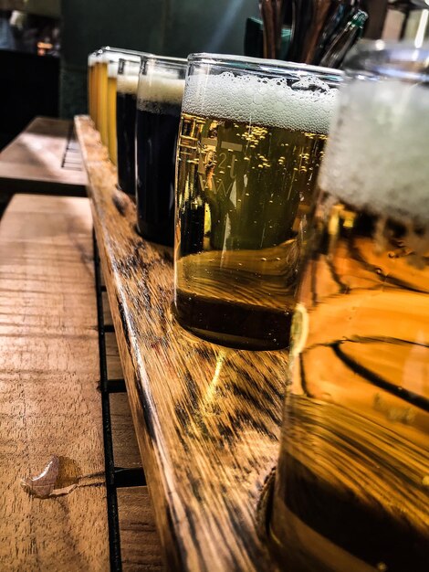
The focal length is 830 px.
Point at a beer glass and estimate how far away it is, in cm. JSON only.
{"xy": [245, 194], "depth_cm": 29.5}
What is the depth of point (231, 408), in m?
0.271
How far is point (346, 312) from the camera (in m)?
0.204
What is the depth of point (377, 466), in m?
0.207
